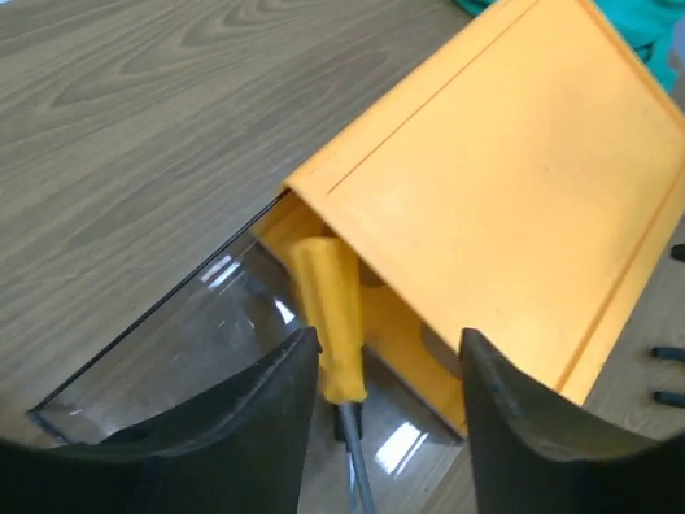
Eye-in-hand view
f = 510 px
lateral gap to the yellow screwdriver seen at (323, 262) ... left 2.9 centimetres
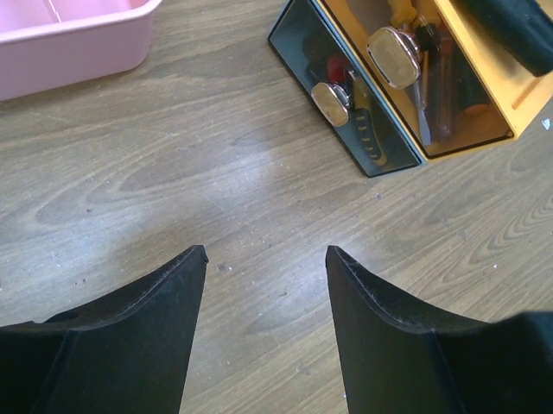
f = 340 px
lateral gap to the pink plastic compartment tray seen at (56, 42) ... left 11.3 centimetres
